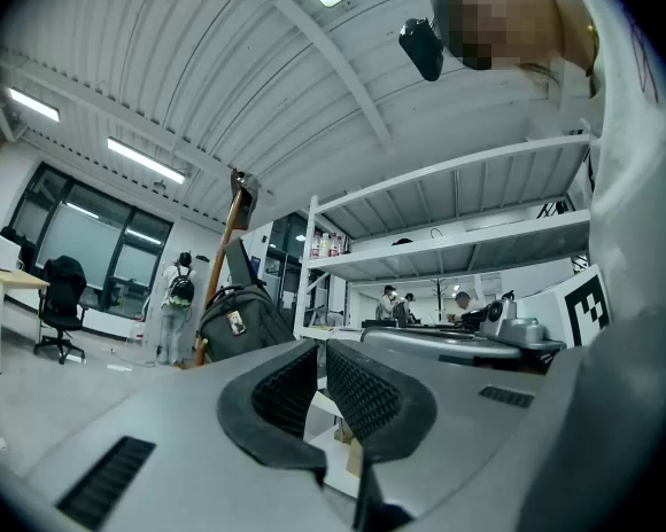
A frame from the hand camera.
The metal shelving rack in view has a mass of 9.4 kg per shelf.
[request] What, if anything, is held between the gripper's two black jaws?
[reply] The gripper isn't holding anything.
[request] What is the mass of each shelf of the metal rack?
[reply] 9.4 kg
[request] What is the depth value of the backpack at pixel 241,319?
[reply] around 49 cm
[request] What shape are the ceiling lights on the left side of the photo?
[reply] Long, thin rectangles
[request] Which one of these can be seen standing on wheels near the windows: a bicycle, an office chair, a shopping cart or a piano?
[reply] Chair
[request] Checking: how far is the point at 456,171 from the backpack at pixel 241,319?
[reply] around 123 cm
